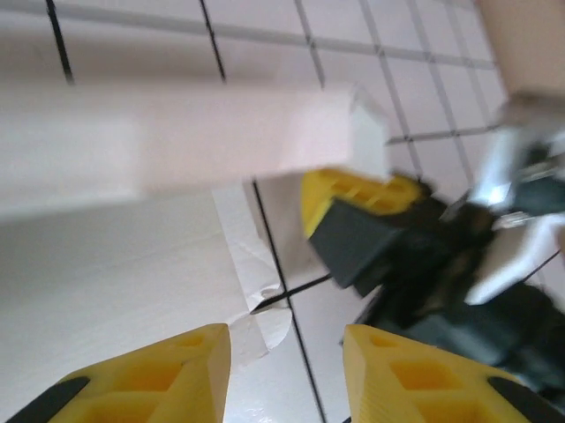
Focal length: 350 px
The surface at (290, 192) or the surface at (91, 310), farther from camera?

surface at (290, 192)

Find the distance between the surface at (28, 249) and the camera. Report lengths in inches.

6.6

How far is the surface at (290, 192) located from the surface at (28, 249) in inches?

6.5

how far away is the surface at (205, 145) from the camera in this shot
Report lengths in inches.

3.9

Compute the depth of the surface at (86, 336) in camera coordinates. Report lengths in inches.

6.8

